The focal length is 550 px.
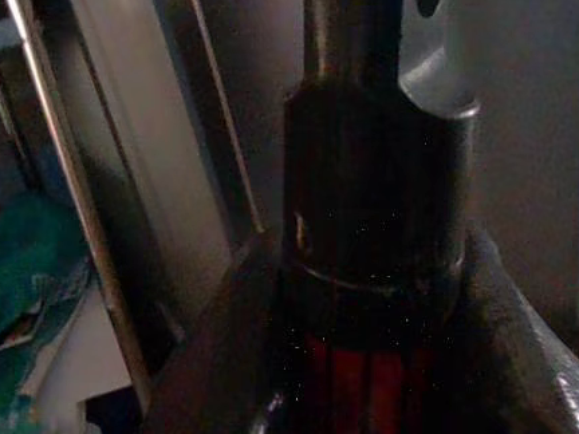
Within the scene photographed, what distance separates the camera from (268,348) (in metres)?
0.062

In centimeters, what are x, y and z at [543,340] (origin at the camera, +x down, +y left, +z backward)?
(1.4, -2.9, -6.1)

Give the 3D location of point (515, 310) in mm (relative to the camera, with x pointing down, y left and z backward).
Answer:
(11, -27, -64)

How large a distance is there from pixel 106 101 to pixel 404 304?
0.523m

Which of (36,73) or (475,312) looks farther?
(36,73)

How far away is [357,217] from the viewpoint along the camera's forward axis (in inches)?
2.33

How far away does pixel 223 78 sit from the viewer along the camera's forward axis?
388 millimetres

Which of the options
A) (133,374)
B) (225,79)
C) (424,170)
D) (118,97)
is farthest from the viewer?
(133,374)

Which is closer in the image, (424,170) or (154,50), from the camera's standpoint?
(424,170)

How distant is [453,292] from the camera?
0.066 m

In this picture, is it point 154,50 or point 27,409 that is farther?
point 27,409

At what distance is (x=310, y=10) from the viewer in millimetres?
61

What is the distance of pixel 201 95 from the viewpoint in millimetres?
391

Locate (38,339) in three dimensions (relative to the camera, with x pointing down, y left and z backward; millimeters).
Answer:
(137, 280, -624)

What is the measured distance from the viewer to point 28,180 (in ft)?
2.906

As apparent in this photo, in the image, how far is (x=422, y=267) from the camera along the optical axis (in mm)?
62

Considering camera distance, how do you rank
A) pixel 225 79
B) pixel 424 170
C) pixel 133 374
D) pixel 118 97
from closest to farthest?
pixel 424 170
pixel 225 79
pixel 118 97
pixel 133 374

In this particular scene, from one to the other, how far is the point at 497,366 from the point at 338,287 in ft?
0.064

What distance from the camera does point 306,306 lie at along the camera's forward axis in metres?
0.066

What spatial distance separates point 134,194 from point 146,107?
17.8 cm

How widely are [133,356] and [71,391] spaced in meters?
0.095

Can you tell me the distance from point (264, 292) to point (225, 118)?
0.343m
